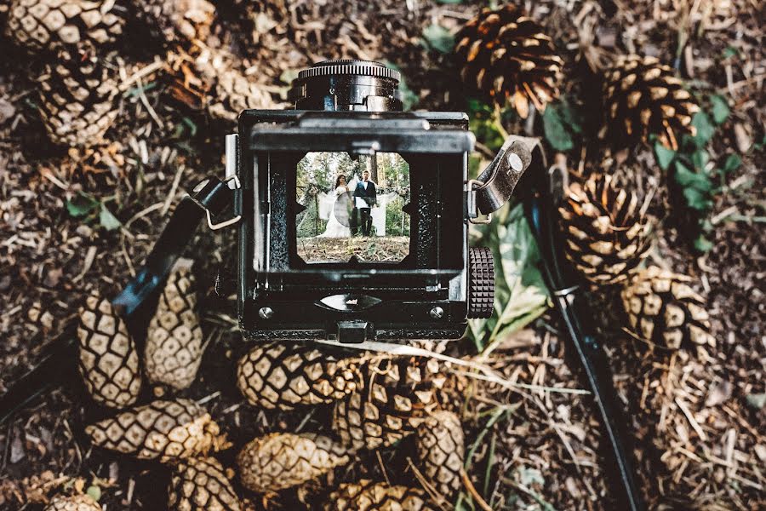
Range to the vintage camera seen at (x=359, y=213)?
around 0.393 metres

How much more remote from the camera is the surface at (x=722, y=112) than the camera lens seen at (x=347, y=87)?
around 0.124 metres

What depth would a depth sensor at the camera report for the brown pine cone seen at (x=160, y=432)?
around 0.460 metres

distance camera the camera film advance wheel seen at (x=480, y=283)
around 0.413 metres

Compute the depth of the surface at (x=437, y=140) in camera coordinates.
around 0.364 metres

What distance separates the camera lens seen at (x=347, y=87) from the camera film advance wheel seen at (x=480, y=283)?
around 0.108 metres

Please tell me the depth of the surface at (x=736, y=255) as seen from the camera.
around 0.522 metres

